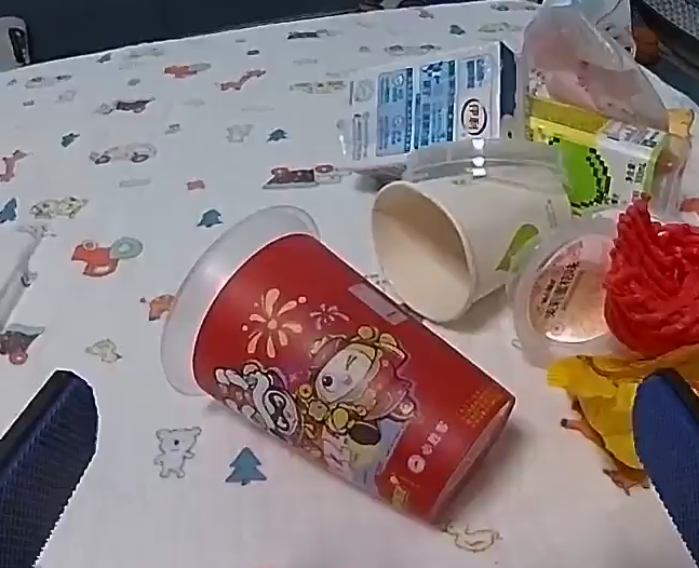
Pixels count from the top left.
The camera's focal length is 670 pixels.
Find the depth of the spot at [7, 342]. Use centimetres. Reply in plain English.
Its depth is about 32.8 cm.
the spot at [467, 144] vs the spot at [654, 325], which is further away
Reply in plain English.
The spot at [467, 144] is the farther one.
Would you say the spot at [285, 57] or the spot at [232, 548] is farther from the camera? Reply in plain English.
I'd go with the spot at [285, 57].
Between the spot at [48, 363] and the spot at [467, 144], how far is it? Use centimetres. Reply in plain English.
24.4 cm or so.
Estimate the camera's range to the spot at [202, 414]. Use centimetres. Reply in plain English.
About 29.0 cm from the camera.
Looking at this photo, what's the depth of the spot at [48, 363]? Use centimetres. Reply in plain English.
It's 31.6 cm away.
How far does the spot at [202, 414] sit from the spot at [7, 342]? Use centimetres. Reply in plain English.
12.8 cm or so.
Kindly provide the distance between the spot at [654, 325] and the spot at [232, 548]. Use centimetres. Reply in plain English.
I get 18.1 cm.
